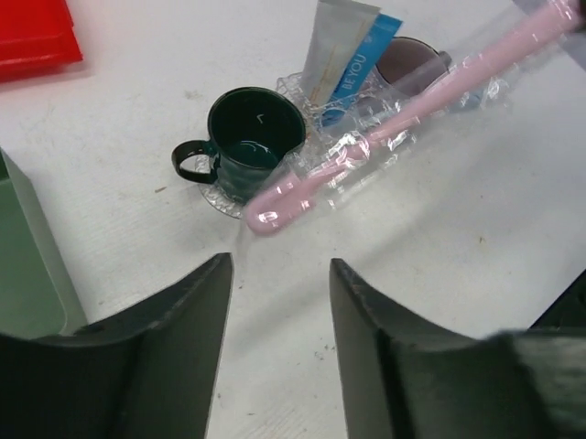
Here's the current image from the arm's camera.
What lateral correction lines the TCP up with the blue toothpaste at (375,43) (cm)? 7.9cm to the right.
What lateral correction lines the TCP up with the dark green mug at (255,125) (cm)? 3.6cm to the left.
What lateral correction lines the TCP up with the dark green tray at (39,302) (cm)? 21.3cm to the left.
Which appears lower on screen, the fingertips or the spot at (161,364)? The spot at (161,364).
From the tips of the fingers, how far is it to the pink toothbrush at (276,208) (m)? 0.024m.
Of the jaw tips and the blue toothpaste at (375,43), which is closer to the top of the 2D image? The blue toothpaste at (375,43).
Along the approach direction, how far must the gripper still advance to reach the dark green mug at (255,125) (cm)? 23.4cm.
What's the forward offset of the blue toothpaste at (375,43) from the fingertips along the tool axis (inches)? 10.0in.
